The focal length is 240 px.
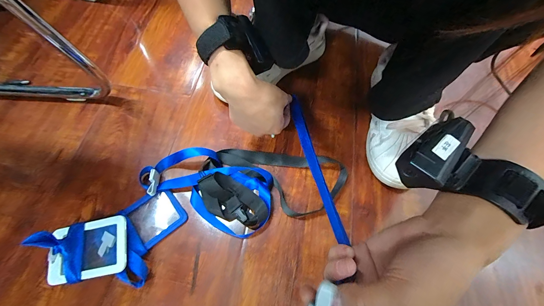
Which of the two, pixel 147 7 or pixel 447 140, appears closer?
pixel 447 140

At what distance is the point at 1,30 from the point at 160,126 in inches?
17.66

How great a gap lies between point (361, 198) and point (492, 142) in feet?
0.608

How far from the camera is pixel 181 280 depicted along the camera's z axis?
307 millimetres

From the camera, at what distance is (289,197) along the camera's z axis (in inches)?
13.94

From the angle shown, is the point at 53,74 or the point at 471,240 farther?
the point at 53,74

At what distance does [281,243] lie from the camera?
1.071 ft

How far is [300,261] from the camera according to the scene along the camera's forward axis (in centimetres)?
31.6

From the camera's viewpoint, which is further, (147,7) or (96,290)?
(147,7)

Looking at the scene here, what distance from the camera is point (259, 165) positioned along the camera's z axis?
14.71 inches

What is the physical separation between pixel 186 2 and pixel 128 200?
28.3cm

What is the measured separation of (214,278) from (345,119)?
0.319 metres

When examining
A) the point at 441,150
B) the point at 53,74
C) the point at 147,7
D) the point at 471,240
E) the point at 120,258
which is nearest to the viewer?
the point at 471,240

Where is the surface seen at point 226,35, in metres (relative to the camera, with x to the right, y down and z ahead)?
(-0.045, -0.119, 0.238)

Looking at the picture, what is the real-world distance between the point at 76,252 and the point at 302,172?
319mm

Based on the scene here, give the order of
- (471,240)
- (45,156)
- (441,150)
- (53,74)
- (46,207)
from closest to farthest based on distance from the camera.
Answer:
(471,240) < (441,150) < (46,207) < (45,156) < (53,74)

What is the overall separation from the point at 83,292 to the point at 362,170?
0.417 m

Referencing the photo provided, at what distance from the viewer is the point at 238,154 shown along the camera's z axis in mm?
376

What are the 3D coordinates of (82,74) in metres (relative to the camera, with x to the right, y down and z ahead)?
(-0.362, -0.149, 0.451)

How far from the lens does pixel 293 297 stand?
0.987 feet

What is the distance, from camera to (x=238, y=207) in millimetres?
332

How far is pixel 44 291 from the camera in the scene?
304 millimetres

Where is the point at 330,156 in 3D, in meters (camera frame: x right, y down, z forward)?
(0.094, 0.005, 0.380)
